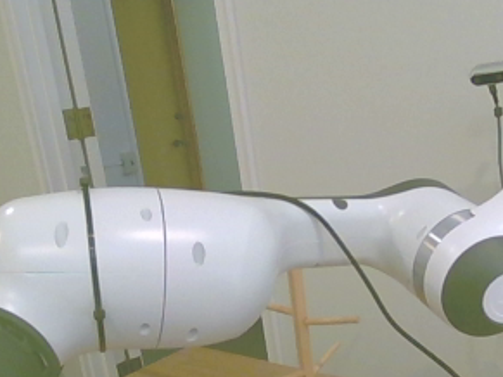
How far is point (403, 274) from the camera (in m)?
0.576
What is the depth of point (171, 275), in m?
0.419
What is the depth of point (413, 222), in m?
0.572
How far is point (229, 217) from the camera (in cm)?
43.6
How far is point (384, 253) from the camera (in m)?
0.601
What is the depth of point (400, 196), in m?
0.607
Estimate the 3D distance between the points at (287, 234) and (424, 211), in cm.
12.0
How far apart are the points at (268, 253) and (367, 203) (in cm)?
17.7
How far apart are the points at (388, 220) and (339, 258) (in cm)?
5.4
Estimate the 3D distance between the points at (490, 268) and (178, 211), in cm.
23.2
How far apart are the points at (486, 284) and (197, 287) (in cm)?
21.8
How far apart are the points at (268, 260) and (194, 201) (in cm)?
6.1
